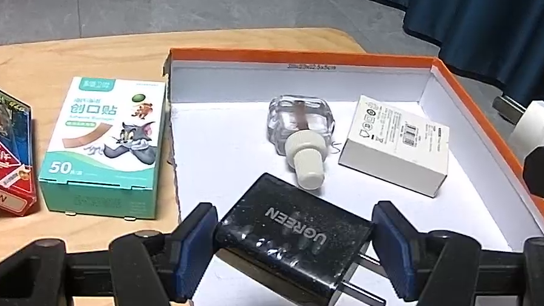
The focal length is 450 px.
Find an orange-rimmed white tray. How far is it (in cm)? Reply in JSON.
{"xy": [298, 59], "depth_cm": 34.5}
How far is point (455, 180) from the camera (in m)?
0.33
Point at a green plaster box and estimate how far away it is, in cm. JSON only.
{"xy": [104, 147], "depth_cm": 25.2}
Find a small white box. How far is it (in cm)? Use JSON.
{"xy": [395, 147], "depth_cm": 30.9}
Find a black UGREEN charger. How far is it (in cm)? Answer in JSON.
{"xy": [285, 235], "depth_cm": 13.5}
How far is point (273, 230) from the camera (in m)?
0.14
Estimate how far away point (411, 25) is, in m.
1.37
